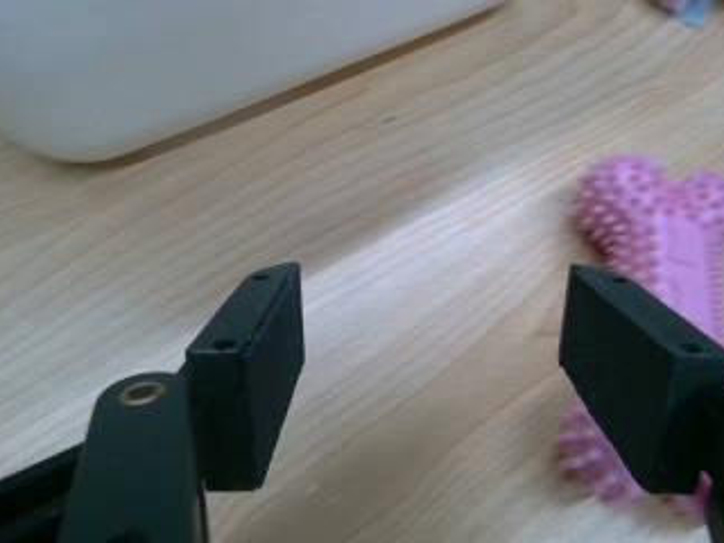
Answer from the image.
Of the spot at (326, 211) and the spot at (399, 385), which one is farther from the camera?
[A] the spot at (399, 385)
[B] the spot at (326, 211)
B
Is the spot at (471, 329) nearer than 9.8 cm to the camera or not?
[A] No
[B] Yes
A
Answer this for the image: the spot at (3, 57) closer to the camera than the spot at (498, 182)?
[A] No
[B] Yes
B
